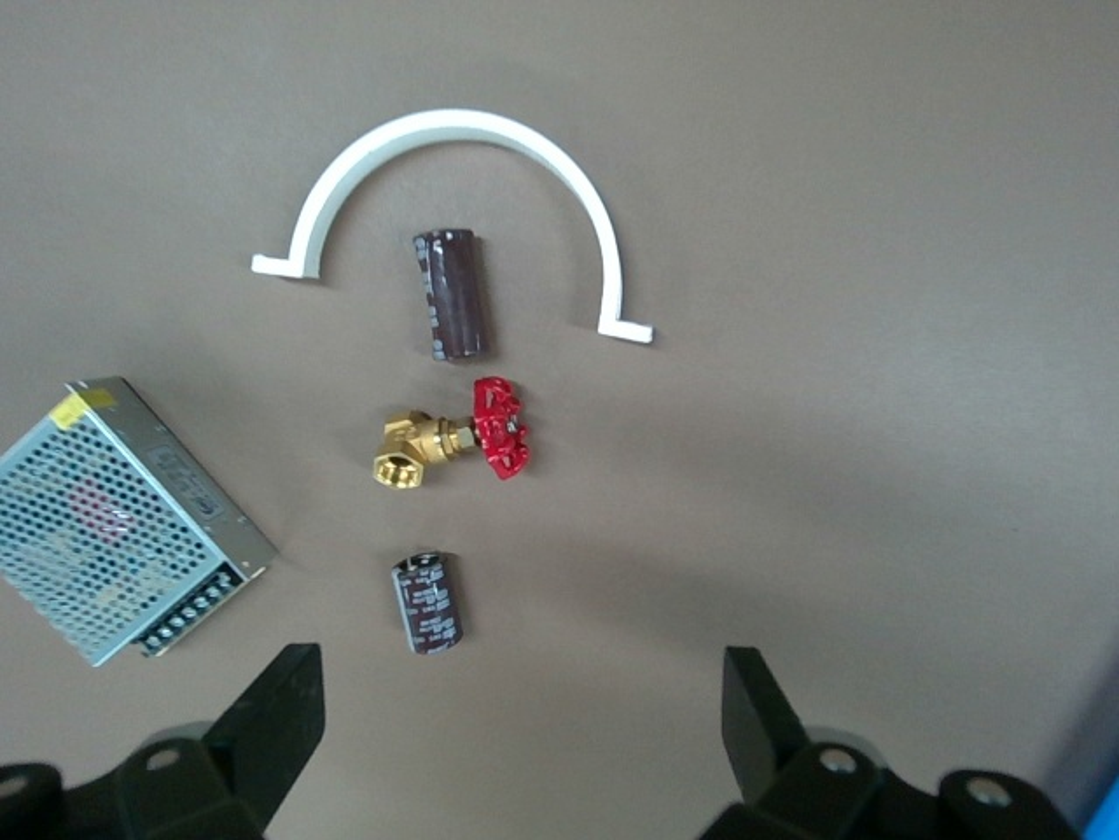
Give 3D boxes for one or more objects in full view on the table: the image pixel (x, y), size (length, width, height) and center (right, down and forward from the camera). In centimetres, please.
1. white plastic arch bracket: [385, 142], [19.4, 9.2, 2.5], [-4.4, -10.0, 33.6] cm
2. brass valve: [413, 441], [7.7, 4.8, 4.7], [-5.6, 0.6, 34.3] cm
3. cylindrical capacitor: [429, 611], [4.8, 2.7, 2.8], [-6.9, 9.7, 36.7] cm

